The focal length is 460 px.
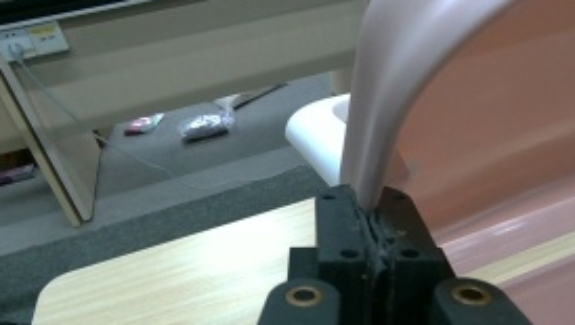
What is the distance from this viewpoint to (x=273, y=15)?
58.80 inches

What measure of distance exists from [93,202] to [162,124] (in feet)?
2.079

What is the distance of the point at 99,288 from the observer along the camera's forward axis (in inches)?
16.64

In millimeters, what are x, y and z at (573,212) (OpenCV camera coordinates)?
(130, 23, 195)

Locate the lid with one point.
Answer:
[464,66]

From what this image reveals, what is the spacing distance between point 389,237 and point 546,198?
0.482ft

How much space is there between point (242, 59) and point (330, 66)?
309 mm

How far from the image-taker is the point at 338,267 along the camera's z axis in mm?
78

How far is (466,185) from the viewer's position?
0.182 meters

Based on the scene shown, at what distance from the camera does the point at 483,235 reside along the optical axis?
0.190 m

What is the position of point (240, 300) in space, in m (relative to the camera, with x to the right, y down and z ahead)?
(-0.039, 0.116, 0.377)

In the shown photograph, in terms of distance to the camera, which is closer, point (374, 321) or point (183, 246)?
point (374, 321)

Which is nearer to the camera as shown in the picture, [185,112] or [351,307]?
[351,307]

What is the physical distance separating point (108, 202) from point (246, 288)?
151.4cm

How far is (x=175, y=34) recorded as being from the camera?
1463 millimetres

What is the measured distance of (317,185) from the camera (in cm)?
160.8

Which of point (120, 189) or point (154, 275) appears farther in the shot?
point (120, 189)

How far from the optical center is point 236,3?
4.763 ft
